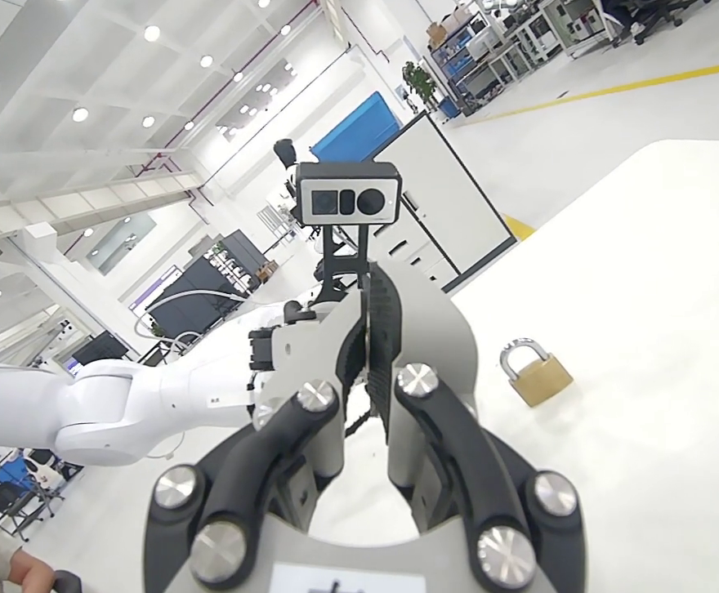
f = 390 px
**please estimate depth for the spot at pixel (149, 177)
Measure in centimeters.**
About 626 centimeters from the camera.

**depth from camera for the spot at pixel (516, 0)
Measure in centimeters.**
Its depth is about 520 centimeters.

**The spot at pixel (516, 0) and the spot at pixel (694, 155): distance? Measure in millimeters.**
Around 6536 millimeters.

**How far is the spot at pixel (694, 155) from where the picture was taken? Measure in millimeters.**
Close to 428 millimeters.

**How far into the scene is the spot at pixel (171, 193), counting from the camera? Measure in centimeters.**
I'd estimate 635 centimeters.

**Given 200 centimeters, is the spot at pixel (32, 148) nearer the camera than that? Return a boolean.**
False

